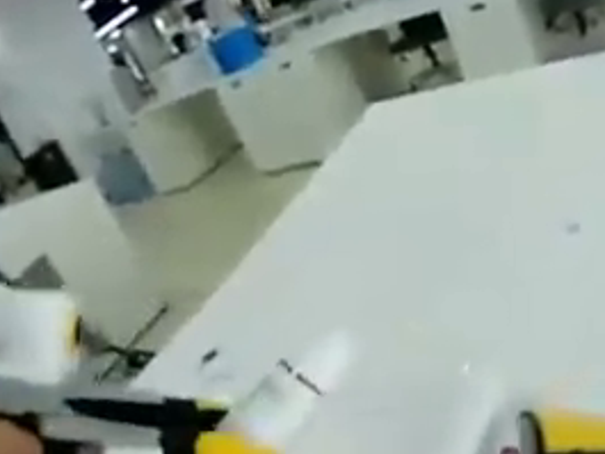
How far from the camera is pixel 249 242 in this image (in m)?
2.504

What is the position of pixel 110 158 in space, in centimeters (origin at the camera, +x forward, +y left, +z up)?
(402.1, 171.6, 61.5)

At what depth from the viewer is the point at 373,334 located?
0.475m

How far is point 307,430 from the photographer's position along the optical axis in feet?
1.313

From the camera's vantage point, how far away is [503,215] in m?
0.541

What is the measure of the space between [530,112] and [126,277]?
1835 mm

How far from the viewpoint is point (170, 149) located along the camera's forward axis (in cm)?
361.2

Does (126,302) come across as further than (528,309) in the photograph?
Yes

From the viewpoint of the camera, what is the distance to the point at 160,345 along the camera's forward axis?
1979 millimetres

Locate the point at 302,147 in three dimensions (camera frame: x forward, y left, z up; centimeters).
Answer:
(297.0, -0.4, 50.0)

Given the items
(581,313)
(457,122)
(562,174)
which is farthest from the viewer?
(457,122)

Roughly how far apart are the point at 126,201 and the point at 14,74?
1689 mm

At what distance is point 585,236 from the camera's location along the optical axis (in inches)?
17.34

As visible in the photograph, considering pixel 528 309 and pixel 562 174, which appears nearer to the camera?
pixel 528 309

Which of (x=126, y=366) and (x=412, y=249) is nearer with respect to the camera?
(x=412, y=249)

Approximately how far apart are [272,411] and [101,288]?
189.6 cm

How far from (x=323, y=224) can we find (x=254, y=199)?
229.7 centimetres

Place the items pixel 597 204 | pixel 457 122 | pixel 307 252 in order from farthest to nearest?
pixel 457 122 → pixel 307 252 → pixel 597 204

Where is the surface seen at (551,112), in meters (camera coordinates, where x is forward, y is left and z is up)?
(0.695, -0.414, 0.181)

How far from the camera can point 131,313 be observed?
2.069 metres

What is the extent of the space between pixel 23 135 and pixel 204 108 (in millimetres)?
2066

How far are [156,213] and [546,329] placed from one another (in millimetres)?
3498

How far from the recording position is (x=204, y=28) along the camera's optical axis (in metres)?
4.776
